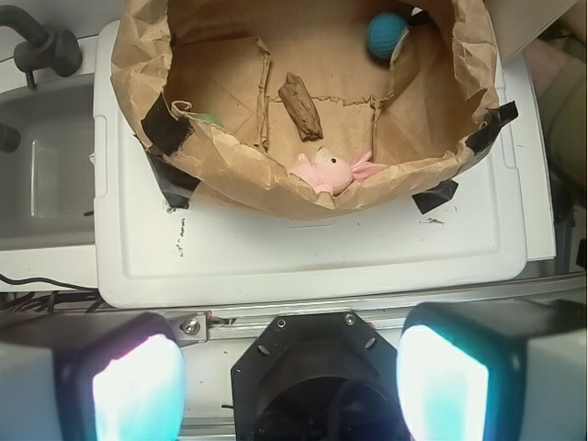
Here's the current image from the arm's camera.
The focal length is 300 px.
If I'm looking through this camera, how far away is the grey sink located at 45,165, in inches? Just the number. 14.6
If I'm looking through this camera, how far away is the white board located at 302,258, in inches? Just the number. 10.9
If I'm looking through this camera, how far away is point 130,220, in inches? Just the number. 11.2
